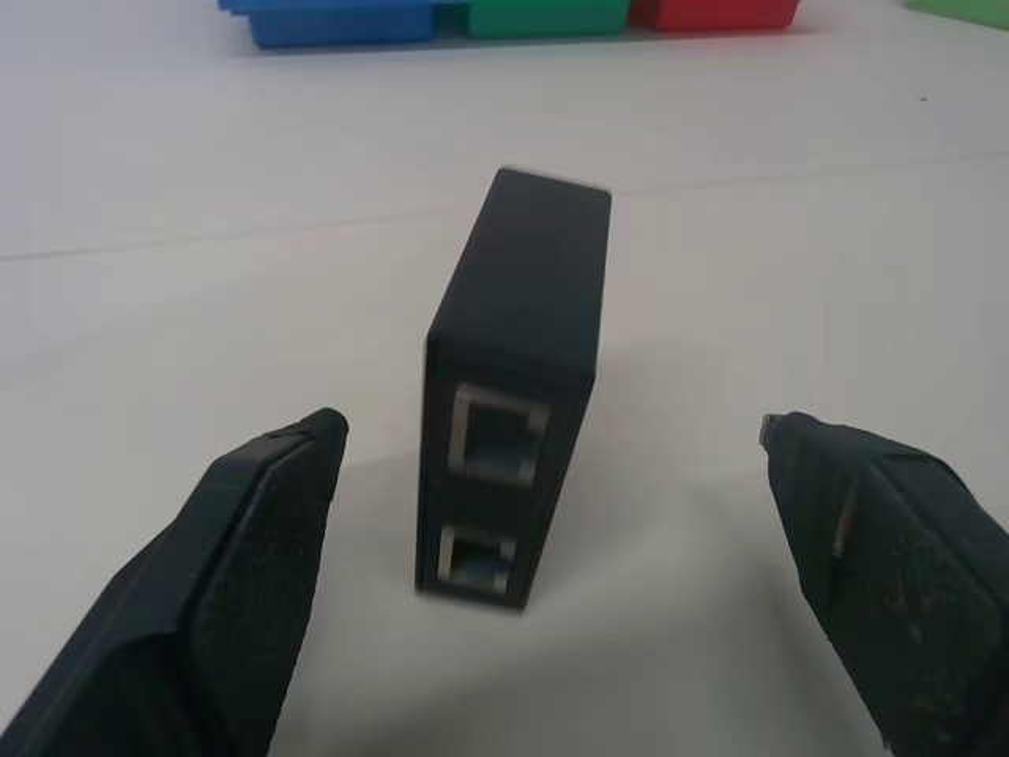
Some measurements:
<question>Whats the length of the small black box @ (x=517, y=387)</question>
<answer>The actual length of the small black box @ (x=517, y=387) is close to 7.5 centimeters.</answer>
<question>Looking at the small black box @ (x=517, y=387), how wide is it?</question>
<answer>The small black box @ (x=517, y=387) measures 2.0 centimeters across.</answer>
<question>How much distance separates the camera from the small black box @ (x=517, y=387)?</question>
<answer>The estimated depth of the small black box @ (x=517, y=387) from the camera is 7.6 centimeters.</answer>
